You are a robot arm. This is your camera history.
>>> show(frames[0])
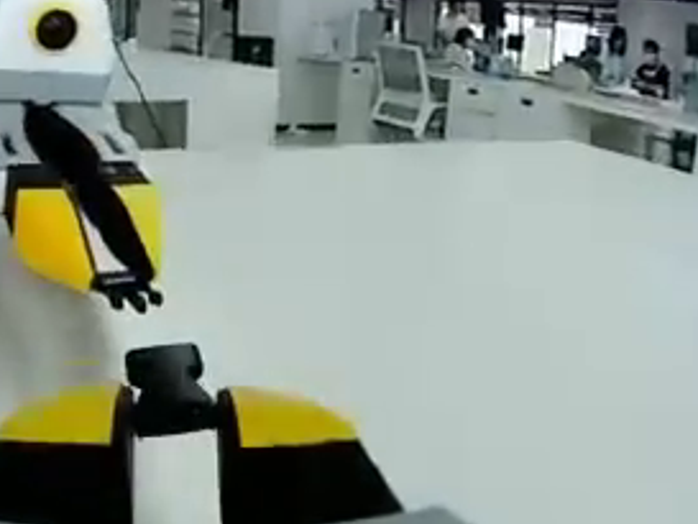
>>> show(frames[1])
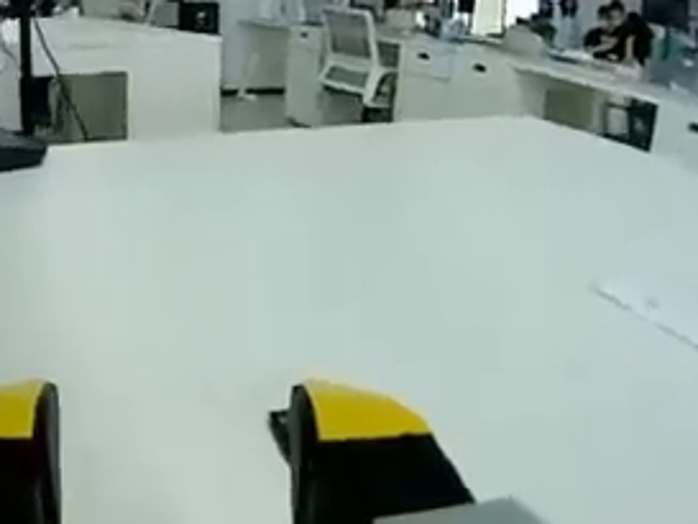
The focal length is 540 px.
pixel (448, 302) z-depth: 321 millimeters
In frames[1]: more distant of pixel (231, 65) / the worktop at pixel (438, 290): pixel (231, 65)
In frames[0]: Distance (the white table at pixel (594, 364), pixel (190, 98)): 1979 millimeters
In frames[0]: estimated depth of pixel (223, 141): 2071 millimeters
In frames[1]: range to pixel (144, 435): 189 millimeters
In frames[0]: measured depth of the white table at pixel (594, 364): 262 millimeters
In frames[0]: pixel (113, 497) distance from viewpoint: 81 millimeters
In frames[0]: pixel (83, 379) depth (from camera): 196 millimeters
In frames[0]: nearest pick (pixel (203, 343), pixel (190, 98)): pixel (203, 343)
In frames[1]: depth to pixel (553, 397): 251 millimeters
